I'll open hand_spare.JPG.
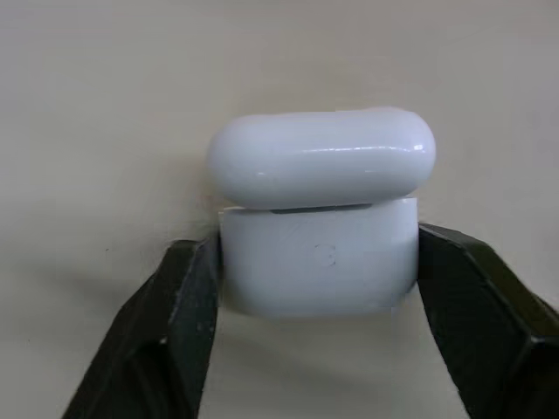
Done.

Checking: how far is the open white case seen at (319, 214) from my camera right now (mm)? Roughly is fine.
83
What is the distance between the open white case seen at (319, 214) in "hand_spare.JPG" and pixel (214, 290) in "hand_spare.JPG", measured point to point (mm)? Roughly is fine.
32
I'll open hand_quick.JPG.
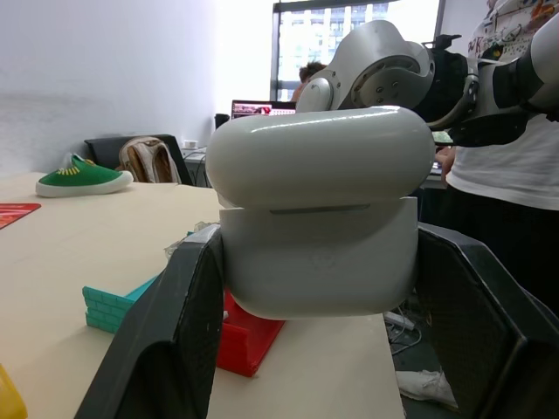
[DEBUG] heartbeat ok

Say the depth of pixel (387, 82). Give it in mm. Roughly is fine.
254
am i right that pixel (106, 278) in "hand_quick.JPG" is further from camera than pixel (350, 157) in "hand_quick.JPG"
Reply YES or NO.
YES
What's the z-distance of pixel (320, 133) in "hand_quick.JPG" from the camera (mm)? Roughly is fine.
73
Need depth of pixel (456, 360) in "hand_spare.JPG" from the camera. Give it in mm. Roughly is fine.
72
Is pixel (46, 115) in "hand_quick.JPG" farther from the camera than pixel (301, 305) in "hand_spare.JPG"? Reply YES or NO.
YES
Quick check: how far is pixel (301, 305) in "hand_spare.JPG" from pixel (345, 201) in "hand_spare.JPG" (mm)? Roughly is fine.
28
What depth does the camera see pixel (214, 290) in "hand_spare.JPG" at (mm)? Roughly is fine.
86
